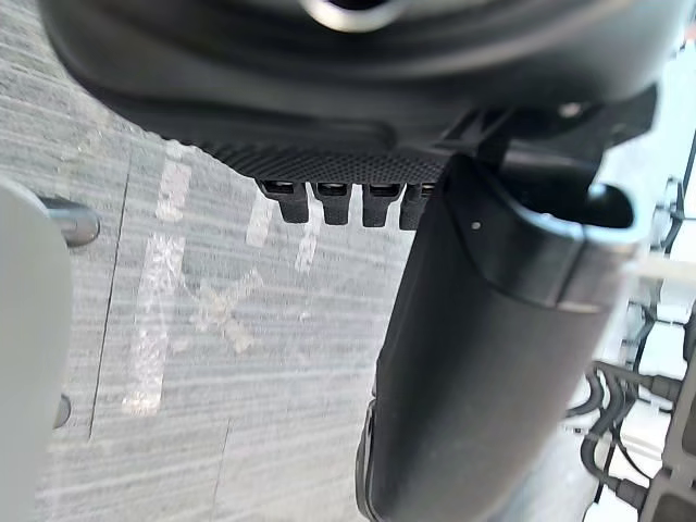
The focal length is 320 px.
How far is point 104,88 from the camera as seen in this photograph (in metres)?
0.043

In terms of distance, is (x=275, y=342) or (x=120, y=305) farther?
(x=275, y=342)

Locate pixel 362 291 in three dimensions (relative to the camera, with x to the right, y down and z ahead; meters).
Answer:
(-0.007, 0.042, 0.845)

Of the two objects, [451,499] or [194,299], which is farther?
[194,299]

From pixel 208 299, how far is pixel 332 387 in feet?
1.276

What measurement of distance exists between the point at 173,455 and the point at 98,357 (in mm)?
241

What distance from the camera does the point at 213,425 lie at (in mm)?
657

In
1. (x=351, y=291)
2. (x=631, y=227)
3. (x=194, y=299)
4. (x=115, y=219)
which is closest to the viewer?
(x=631, y=227)

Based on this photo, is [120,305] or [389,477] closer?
[389,477]

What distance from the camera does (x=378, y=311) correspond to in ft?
2.922

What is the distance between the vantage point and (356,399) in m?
0.890

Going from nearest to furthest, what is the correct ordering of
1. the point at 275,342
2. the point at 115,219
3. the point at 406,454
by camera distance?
the point at 406,454
the point at 115,219
the point at 275,342

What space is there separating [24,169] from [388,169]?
57.0cm

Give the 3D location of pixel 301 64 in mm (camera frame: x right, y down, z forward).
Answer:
(-8, -25, 38)

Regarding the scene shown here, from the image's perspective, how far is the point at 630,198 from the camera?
4.7 centimetres

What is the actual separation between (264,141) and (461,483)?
7.1 centimetres

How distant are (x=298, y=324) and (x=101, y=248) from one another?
0.387 m

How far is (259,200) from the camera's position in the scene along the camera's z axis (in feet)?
2.105

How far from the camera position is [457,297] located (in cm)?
4.8

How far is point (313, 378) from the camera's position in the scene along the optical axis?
2.596ft

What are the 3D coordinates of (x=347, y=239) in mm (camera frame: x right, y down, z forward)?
(-43, -89, 787)

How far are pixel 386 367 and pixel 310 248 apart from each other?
0.679 metres

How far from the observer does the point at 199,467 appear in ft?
2.135
